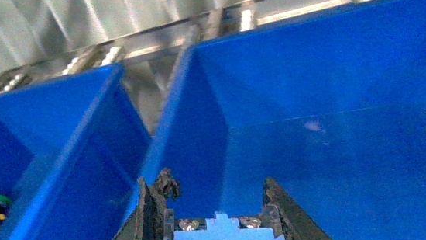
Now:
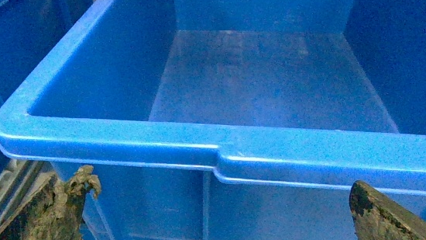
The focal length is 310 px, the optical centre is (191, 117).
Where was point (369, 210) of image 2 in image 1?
on the gripper
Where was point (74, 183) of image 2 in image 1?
on the gripper
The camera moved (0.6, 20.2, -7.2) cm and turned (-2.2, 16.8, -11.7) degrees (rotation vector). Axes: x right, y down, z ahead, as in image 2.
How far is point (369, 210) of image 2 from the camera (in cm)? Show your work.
In image 1: it moves with the camera, so can't triangulate
Estimated depth ≈ 8.7 cm
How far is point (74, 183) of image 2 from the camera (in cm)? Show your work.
In image 1: it moves with the camera, so can't triangulate
Estimated depth ≈ 9.2 cm
